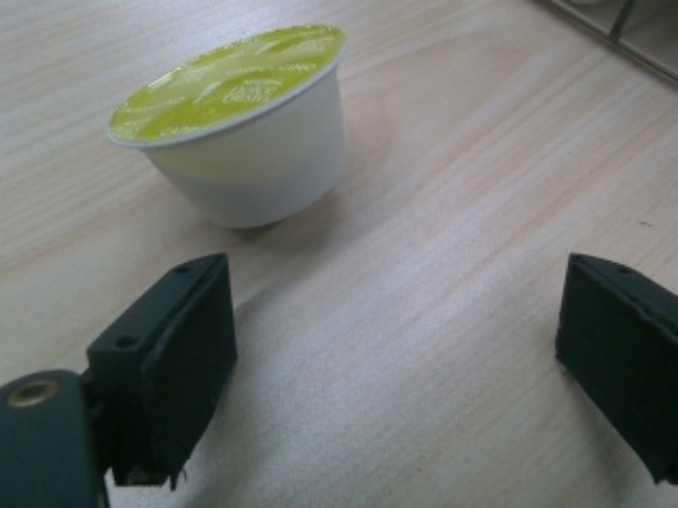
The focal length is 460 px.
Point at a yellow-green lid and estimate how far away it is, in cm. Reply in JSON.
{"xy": [246, 77], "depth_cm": 9.4}
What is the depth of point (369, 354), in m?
0.107
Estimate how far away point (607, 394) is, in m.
0.078
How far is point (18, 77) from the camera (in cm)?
15.1
